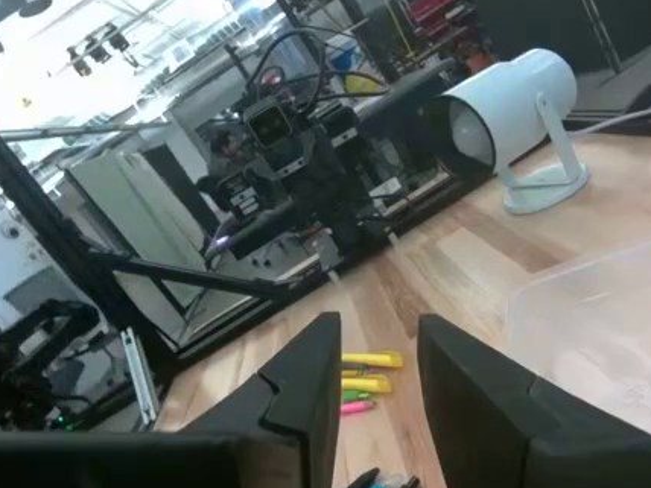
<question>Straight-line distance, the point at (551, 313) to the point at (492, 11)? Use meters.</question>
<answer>Around 4.307 meters.</answer>
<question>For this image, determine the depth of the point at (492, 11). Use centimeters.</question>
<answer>Around 401.7 centimeters.</answer>
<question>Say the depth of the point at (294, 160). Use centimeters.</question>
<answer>Around 59.3 centimeters.</answer>
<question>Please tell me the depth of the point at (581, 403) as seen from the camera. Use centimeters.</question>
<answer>Around 6.6 centimeters.</answer>
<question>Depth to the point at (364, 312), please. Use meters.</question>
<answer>Around 0.601 meters.</answer>
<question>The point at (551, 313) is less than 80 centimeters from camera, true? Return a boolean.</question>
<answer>True</answer>
